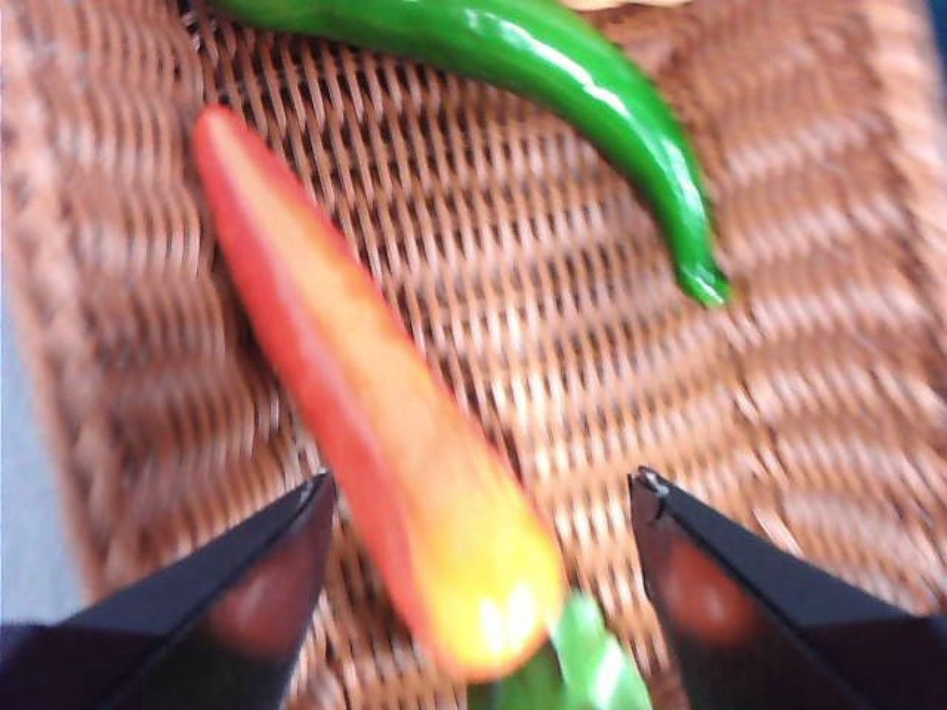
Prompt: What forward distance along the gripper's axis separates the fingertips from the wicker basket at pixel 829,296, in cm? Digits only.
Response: 6.4

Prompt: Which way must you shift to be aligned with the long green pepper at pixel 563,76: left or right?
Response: right

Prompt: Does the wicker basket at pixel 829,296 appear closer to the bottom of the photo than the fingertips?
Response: no

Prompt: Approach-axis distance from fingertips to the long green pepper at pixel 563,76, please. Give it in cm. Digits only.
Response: 8.7

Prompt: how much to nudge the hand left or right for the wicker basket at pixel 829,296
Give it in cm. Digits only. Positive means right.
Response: 8.8

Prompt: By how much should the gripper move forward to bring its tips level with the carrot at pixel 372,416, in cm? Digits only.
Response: 3.3

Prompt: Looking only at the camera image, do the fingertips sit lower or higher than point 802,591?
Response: higher

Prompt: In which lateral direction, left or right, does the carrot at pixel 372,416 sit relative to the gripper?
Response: left

